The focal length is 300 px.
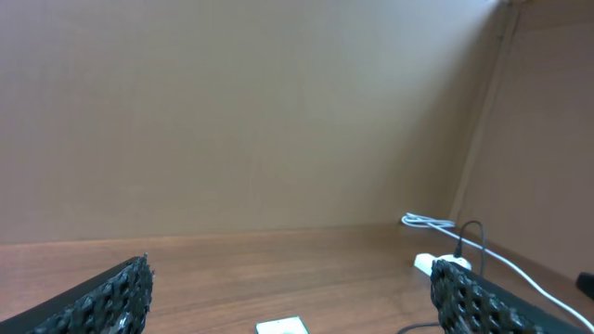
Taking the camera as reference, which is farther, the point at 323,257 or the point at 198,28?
the point at 323,257

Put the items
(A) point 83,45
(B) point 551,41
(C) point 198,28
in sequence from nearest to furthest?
(A) point 83,45 → (C) point 198,28 → (B) point 551,41

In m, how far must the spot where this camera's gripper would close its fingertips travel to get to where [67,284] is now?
0.498

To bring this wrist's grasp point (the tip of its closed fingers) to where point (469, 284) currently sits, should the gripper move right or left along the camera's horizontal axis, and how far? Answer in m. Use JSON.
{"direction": "right", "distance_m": 0.047}

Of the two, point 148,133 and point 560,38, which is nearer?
point 148,133

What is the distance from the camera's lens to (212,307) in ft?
1.453

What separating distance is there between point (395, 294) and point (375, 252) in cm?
16.1

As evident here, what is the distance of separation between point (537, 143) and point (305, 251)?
0.729 metres

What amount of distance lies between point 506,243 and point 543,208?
0.487 ft

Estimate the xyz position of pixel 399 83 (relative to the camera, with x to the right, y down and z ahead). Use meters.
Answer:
(0.273, -0.225, 0.803)

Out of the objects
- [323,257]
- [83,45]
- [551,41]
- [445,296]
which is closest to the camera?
[445,296]

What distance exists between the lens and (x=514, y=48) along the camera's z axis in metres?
0.907

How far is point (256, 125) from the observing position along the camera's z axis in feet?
2.126

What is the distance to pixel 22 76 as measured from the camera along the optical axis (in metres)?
0.451

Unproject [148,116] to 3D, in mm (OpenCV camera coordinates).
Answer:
(-271, -94, 546)

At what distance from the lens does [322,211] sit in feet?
2.638

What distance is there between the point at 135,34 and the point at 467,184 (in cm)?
103.0

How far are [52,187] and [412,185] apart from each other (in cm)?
89.7

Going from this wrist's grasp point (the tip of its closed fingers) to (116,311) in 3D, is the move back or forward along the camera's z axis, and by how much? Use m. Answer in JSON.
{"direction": "back", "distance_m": 0.017}

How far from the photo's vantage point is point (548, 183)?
81.5cm

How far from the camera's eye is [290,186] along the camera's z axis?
0.732 metres

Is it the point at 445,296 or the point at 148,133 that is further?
the point at 148,133

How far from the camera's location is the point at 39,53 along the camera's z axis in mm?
452

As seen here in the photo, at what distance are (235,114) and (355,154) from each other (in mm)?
342

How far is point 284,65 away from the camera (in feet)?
2.095

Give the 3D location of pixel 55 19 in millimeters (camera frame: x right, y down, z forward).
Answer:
(-366, -224, 449)

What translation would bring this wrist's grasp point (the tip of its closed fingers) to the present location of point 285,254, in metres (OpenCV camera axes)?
(-0.025, 0.150, 0.541)
